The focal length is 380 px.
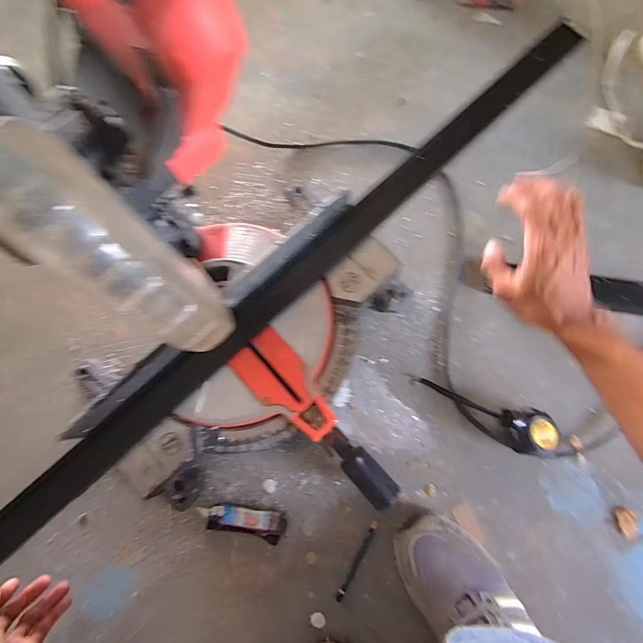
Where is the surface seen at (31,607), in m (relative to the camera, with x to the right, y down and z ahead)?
(-0.339, 0.335, 0.440)

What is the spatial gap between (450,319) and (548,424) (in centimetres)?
18.3

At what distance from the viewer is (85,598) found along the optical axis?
19.82 inches

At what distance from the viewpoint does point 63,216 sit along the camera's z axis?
0.153 meters

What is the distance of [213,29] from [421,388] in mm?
476

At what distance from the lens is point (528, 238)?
14.54 inches

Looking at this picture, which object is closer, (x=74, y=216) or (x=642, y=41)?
(x=74, y=216)

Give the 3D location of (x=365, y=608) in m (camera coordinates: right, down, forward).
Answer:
(0.057, 0.369, 0.483)

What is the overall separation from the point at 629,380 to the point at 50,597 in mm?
665

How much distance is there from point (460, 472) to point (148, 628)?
461mm

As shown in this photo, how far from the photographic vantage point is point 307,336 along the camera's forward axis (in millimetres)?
482

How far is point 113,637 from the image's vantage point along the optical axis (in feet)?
1.610

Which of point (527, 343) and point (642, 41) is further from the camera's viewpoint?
point (642, 41)

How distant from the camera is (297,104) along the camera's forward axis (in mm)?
630

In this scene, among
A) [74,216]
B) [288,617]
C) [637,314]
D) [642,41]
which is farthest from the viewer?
[642,41]

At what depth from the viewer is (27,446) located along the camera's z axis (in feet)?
1.814

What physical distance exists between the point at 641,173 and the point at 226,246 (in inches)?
25.28

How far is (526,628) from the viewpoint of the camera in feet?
1.414

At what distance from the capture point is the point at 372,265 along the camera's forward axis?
0.499 meters

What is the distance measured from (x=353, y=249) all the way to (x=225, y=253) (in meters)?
0.173

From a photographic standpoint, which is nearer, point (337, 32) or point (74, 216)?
point (74, 216)

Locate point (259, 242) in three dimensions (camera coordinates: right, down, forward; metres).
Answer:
(-0.085, -0.109, 0.520)

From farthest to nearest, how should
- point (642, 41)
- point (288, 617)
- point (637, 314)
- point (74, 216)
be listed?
point (642, 41) > point (637, 314) > point (288, 617) > point (74, 216)
